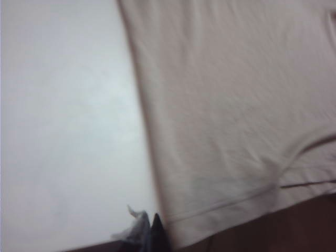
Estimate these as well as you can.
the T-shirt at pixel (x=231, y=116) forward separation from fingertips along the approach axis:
7.7 inches
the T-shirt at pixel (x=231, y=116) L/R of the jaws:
right
